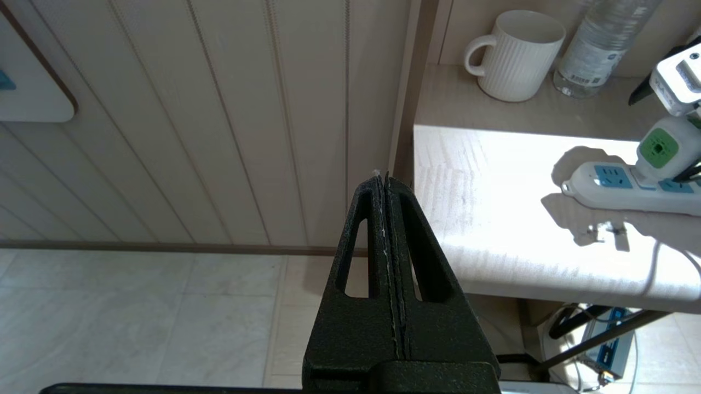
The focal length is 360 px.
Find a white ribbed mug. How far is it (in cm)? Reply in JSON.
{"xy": [522, 42], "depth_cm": 47.7}
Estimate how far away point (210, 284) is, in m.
1.189
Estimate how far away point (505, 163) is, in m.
0.458
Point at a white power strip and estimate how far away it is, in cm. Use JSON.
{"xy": [607, 185], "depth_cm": 40.8}
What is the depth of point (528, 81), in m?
0.515
